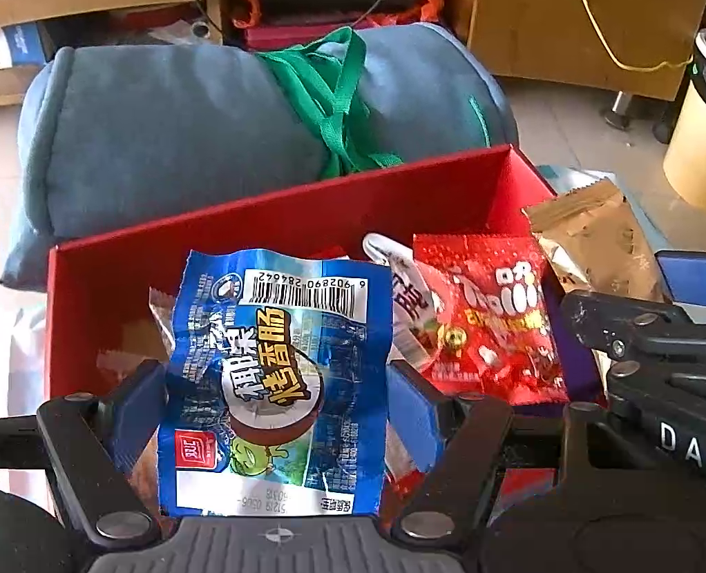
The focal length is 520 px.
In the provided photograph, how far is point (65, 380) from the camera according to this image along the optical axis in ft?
0.707

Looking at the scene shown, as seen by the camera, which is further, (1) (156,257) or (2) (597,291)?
(1) (156,257)

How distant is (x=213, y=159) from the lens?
299 mm

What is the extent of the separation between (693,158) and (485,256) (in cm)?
79.3

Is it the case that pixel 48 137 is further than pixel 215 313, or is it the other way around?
pixel 48 137

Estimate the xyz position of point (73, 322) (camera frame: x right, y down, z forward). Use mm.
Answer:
(-144, 21, 241)

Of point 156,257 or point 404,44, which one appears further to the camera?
point 404,44

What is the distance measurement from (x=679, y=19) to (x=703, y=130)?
19.7 cm

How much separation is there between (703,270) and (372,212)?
194mm

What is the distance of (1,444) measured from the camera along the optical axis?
79 millimetres

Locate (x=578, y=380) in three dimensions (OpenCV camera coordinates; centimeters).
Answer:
(12.0, 5.0, 25.2)

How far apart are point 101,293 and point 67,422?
21.5cm

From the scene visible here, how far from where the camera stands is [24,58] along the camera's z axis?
77.3cm

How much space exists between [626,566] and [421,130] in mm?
343

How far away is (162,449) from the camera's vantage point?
140 millimetres

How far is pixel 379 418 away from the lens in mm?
147

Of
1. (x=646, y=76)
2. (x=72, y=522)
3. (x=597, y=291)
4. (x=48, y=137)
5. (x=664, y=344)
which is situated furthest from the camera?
(x=646, y=76)

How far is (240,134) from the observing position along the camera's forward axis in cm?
31.3

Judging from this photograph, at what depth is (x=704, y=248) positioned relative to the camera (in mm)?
776

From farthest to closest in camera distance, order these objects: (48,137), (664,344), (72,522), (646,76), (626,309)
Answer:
1. (646,76)
2. (48,137)
3. (626,309)
4. (664,344)
5. (72,522)

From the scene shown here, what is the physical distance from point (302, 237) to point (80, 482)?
0.791 ft

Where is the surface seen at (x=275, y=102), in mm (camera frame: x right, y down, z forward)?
(-52, -128, 340)

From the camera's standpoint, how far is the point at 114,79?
30.3cm
